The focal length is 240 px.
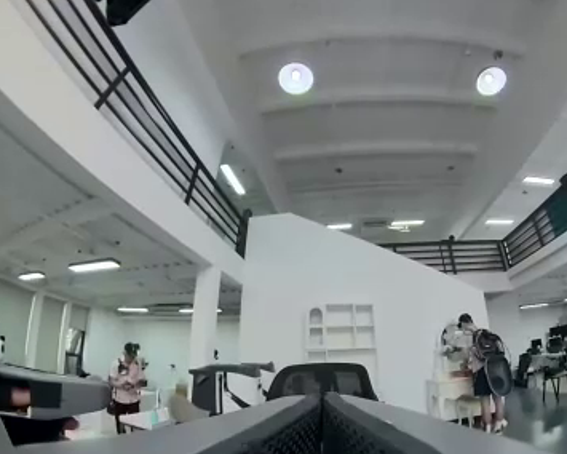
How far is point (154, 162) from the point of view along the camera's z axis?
9.396 ft

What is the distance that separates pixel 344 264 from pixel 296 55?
14.067 feet

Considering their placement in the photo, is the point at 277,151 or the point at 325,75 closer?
the point at 325,75

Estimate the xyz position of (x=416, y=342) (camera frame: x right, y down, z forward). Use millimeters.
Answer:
(1998, 1729, 3020)

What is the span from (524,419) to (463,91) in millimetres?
6530

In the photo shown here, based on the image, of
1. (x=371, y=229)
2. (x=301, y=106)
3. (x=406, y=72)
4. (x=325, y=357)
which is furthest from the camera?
(x=371, y=229)

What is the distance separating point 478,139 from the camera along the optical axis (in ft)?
16.730

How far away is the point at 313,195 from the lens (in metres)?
7.623

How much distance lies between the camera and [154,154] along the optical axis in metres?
2.815

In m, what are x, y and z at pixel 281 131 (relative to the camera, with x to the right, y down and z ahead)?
(-0.079, -2.439, 6.202)

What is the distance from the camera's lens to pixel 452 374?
250.3cm

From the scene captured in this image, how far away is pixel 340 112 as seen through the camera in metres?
5.579

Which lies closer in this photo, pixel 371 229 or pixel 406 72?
pixel 406 72

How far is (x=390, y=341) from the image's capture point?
10.180 ft

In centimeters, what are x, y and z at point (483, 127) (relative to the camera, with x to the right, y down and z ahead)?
(482.5, -277.4, 477.4)

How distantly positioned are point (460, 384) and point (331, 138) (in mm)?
6001

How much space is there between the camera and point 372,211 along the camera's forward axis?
7.697 m

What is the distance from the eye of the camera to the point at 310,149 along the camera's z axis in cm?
649.9

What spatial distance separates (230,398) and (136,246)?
8.538 feet

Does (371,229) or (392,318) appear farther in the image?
(371,229)

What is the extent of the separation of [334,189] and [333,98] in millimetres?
2739

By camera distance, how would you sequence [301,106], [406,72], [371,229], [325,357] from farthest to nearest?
[371,229], [301,106], [406,72], [325,357]

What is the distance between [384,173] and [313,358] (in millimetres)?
5445
